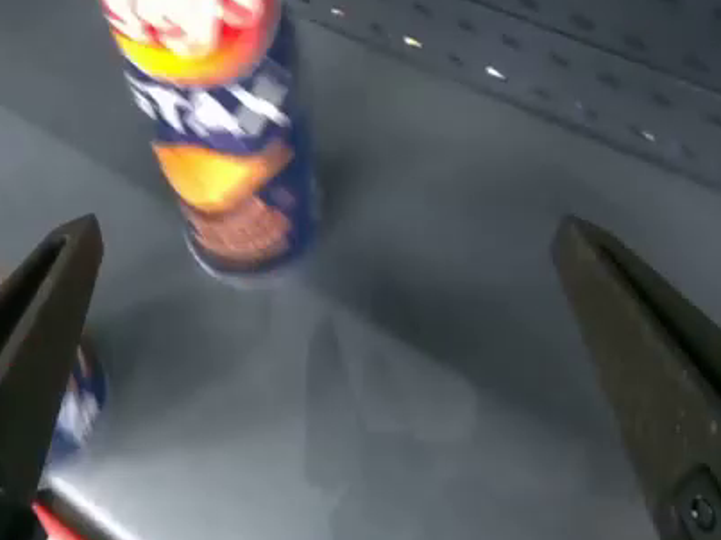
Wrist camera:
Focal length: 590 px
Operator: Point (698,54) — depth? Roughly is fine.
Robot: 0.28 metres
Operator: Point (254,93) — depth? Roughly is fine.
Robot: 0.17 metres
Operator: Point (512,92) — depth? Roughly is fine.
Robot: 0.33 metres
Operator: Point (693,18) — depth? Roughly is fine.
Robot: 0.26 metres
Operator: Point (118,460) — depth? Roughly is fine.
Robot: 0.23 metres
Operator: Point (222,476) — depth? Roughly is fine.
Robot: 0.23 metres
